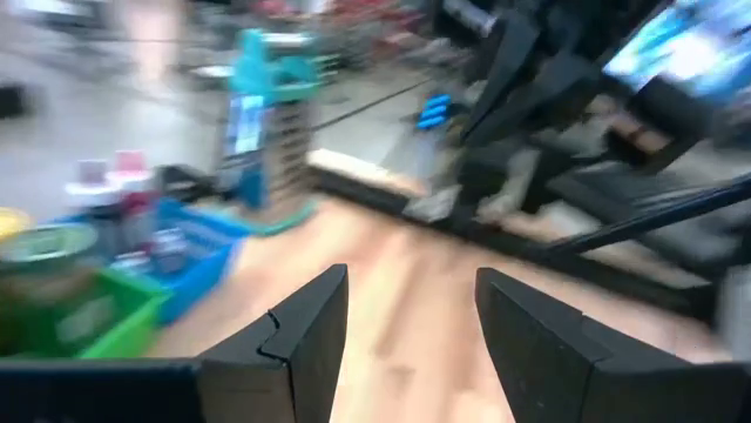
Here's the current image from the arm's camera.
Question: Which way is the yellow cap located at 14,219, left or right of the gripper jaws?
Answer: From what I can see, left.

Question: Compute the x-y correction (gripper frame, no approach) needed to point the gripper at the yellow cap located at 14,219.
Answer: Go 10.8 inches left and 1.6 inches down.

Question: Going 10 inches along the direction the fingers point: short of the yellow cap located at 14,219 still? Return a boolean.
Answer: false

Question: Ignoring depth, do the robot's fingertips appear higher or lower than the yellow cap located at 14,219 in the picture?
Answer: In the picture, the robot's fingertips appear lower than the yellow cap located at 14,219.

